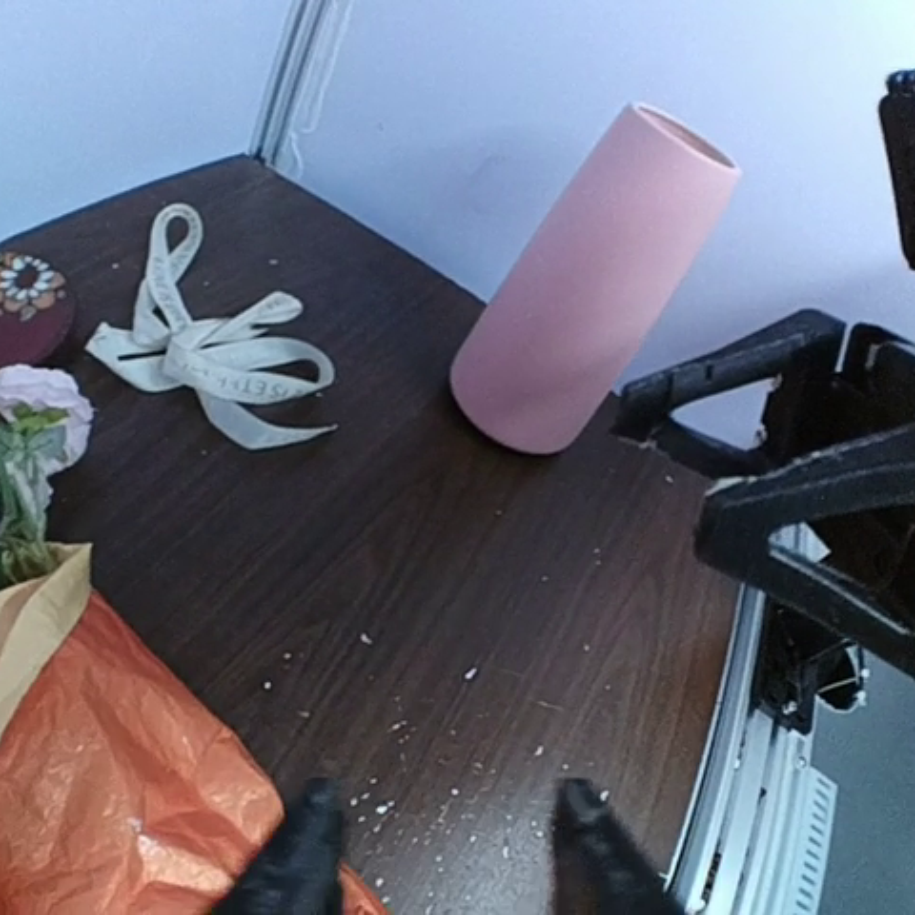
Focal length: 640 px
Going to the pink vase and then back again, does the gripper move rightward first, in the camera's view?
Yes.
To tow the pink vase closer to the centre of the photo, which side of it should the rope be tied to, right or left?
Left.
